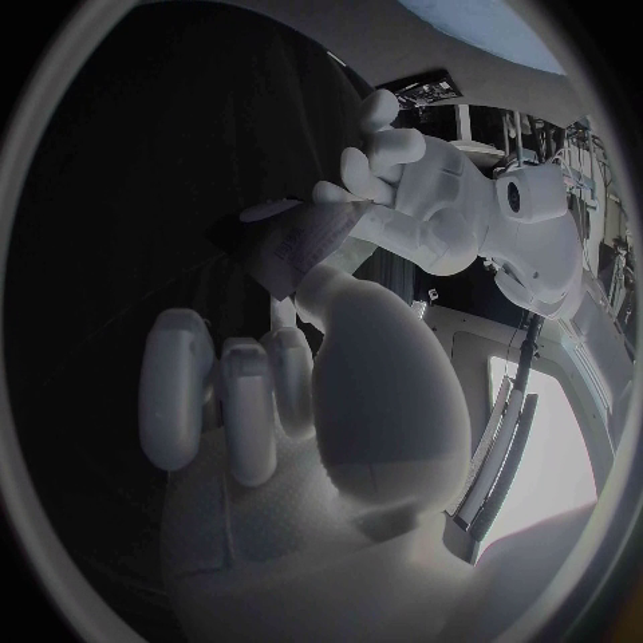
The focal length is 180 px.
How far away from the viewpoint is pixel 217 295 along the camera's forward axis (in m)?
0.470

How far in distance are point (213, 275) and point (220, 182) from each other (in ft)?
0.684

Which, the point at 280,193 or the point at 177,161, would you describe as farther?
the point at 280,193

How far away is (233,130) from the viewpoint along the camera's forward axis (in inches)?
14.62

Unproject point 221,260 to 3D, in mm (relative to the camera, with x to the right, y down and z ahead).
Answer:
(-271, -139, 462)

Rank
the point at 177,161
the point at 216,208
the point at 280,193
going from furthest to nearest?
the point at 280,193 → the point at 216,208 → the point at 177,161

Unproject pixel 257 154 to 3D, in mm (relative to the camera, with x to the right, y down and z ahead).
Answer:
(-184, -417, 454)

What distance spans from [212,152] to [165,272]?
281 mm

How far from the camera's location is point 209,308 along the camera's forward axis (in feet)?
1.506

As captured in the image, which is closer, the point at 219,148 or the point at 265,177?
the point at 219,148

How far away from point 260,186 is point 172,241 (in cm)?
30.0

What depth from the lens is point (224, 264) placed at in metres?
0.470

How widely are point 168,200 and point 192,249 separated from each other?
12.1cm

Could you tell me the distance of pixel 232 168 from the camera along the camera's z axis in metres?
0.408

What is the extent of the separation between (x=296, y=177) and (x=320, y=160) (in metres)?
0.172

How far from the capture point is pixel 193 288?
1.347 ft

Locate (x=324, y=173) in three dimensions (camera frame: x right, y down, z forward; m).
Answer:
(0.037, -0.529, 0.703)

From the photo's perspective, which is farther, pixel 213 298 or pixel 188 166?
pixel 213 298

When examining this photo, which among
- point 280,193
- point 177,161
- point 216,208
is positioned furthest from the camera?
point 280,193

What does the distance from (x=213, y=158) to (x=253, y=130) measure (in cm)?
15.9

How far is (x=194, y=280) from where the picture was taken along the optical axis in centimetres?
41.0

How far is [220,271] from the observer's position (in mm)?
464

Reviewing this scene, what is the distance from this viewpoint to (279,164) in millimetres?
523
